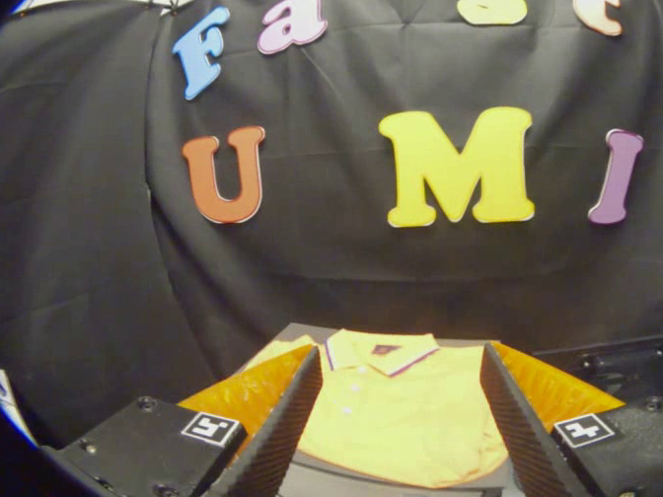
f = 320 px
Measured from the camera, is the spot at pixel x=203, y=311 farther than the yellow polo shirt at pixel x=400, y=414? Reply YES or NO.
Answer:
YES
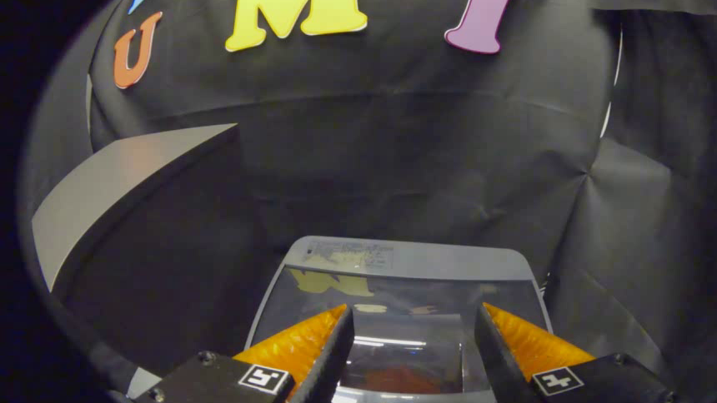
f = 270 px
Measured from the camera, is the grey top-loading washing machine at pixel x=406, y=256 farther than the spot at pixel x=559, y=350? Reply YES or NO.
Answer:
YES
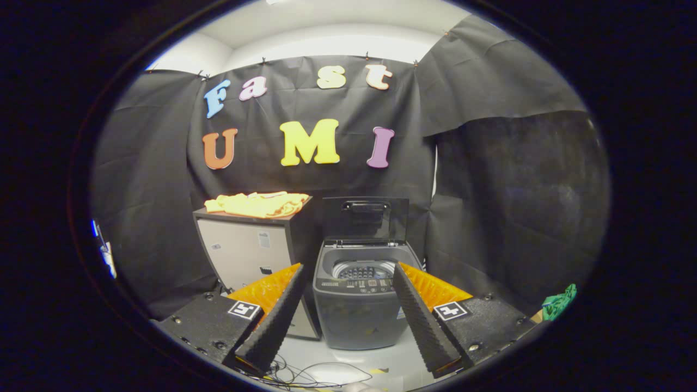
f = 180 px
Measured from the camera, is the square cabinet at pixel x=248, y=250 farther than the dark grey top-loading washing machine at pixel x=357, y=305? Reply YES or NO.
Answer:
YES
